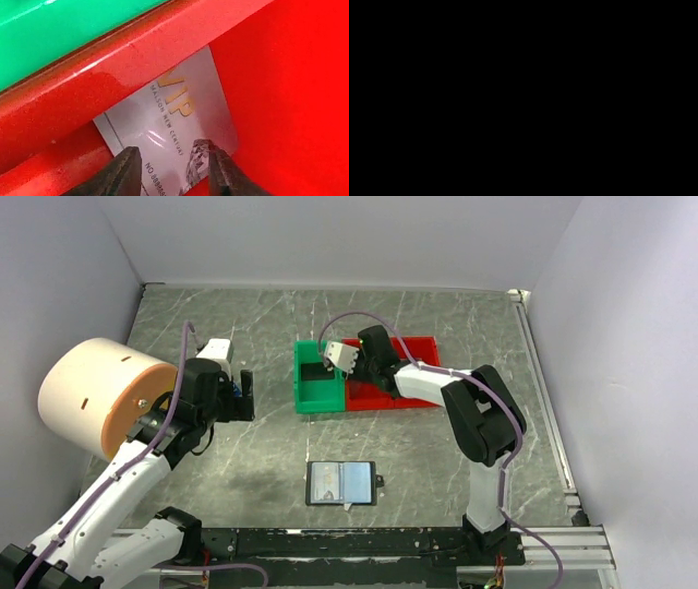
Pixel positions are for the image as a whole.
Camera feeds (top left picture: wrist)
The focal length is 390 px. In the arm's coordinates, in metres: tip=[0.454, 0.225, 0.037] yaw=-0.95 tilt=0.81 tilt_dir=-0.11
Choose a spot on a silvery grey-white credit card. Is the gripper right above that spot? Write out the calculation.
Silvery grey-white credit card: at (167, 120)
Going straight down, the gripper lands at: (152, 133)
Error right in the picture ≈ 0.008 m
Error up in the picture ≈ 0.004 m
Picture right, in the arm's axes = (cos(yaw), sin(yaw)) = (cos(-0.95), sin(-0.95)) = (0.582, -0.813)
Picture up, in the arm's axes = (-sin(yaw), cos(yaw)) = (0.813, 0.582)
Move = error right × picture right + error up × picture up = 0.008 × (0.582, -0.813) + 0.004 × (0.813, 0.582) = (0.008, -0.004) m
Goal = tip + move = (0.454, 0.225) + (0.008, -0.004) = (0.462, 0.221) m
Length of the move = √(0.008² + (-0.004)²) = 0.009 m
Lined up (within 0.02 m)? 0.009 < 0.02, so yes
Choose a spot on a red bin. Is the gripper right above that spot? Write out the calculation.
Red bin: at (302, 70)
Going straight down, the gripper lands at: (152, 133)
Error right in the picture ≈ 0.030 m
Error up in the picture ≈ 0.033 m
Picture right, in the arm's axes = (cos(yaw), sin(yaw)) = (cos(-0.95), sin(-0.95)) = (0.582, -0.813)
Picture up, in the arm's axes = (-sin(yaw), cos(yaw)) = (0.813, 0.582)
Move = error right × picture right + error up × picture up = 0.030 × (0.582, -0.813) + 0.033 × (0.813, 0.582) = (0.044, -0.005) m
Goal = tip + move = (0.454, 0.225) + (0.044, -0.005) = (0.498, 0.220) m
Length of the move = √(0.044² + (-0.005)²) = 0.044 m
Lined up (within 0.02 m)? 0.044 ≥ 0.02, so no
